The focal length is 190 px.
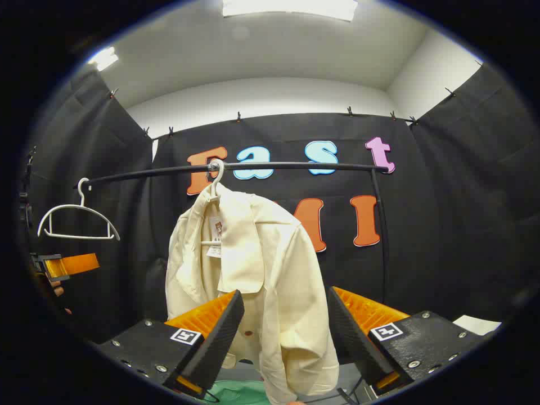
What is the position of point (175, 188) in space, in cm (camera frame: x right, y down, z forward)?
(-67.8, -11.9, 115.3)

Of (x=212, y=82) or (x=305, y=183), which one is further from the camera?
(x=212, y=82)

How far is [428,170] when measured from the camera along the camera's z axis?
0.982 m

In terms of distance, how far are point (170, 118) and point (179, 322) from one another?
7.348 feet

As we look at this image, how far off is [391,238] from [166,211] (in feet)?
4.969

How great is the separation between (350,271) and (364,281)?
0.421 feet

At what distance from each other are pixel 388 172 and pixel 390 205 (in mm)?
267

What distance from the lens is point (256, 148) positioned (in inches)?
46.36

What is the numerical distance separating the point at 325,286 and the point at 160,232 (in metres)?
1.136

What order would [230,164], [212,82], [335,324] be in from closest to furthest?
[335,324], [230,164], [212,82]

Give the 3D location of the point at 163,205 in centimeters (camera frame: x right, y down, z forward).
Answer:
(-75.6, 1.5, 111.9)

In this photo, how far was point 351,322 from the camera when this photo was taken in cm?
7.4

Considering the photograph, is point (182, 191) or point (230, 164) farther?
point (182, 191)

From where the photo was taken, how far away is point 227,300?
0.121 metres

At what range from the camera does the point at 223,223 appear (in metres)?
0.307

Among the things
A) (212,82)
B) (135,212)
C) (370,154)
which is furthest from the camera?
(212,82)

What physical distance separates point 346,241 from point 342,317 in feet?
3.157

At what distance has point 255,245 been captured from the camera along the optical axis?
0.277m

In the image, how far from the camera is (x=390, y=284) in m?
0.832

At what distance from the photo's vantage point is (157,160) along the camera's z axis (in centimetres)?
117.2

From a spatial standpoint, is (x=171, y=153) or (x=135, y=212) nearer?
(x=135, y=212)

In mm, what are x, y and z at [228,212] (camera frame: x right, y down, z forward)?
(-74, 19, 309)

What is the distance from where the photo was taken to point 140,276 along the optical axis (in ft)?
2.622
